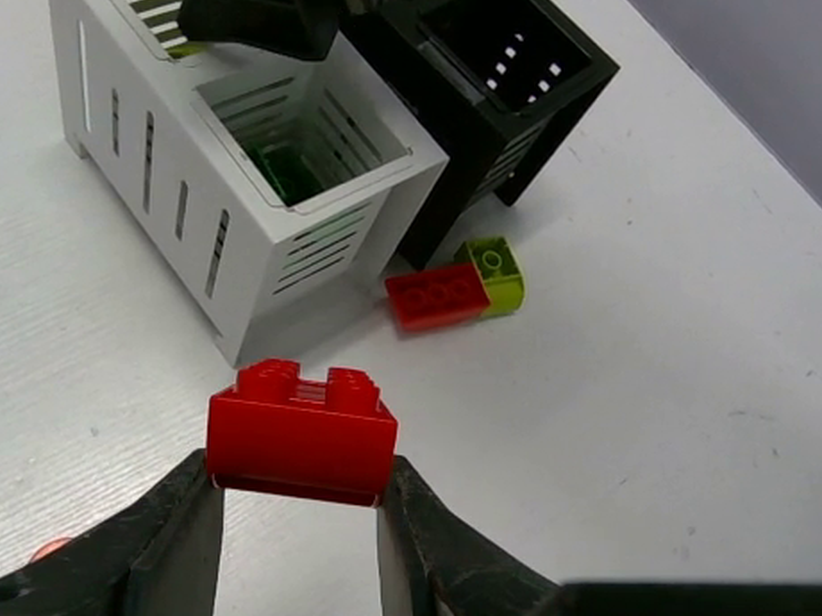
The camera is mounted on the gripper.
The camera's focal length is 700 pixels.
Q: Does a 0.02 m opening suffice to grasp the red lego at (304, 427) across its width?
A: no
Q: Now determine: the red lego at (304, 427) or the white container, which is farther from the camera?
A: the white container
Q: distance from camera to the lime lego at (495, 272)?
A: around 0.462 m
